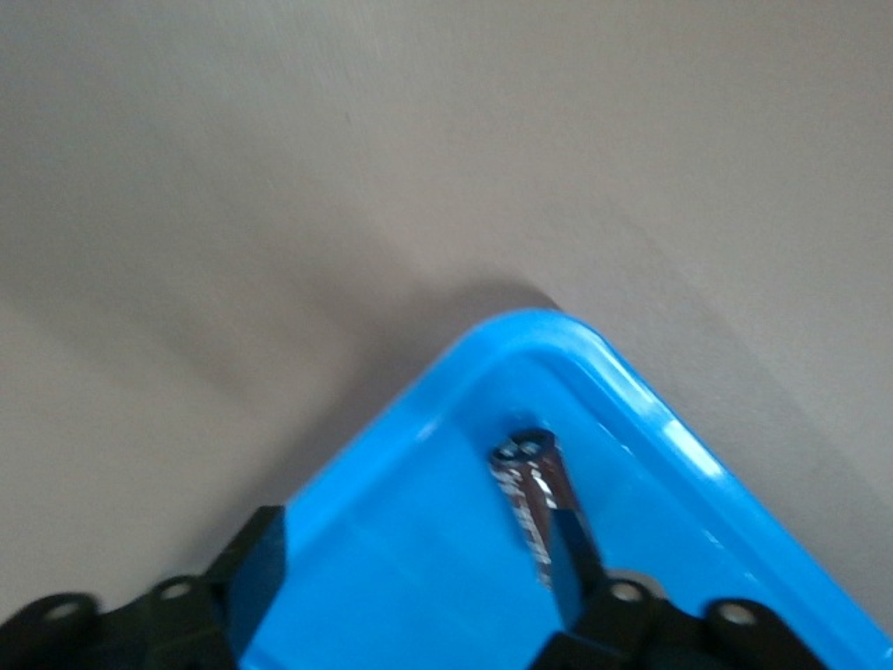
The gap from the gripper tips to the dark brown capacitor is around 6.1 cm.
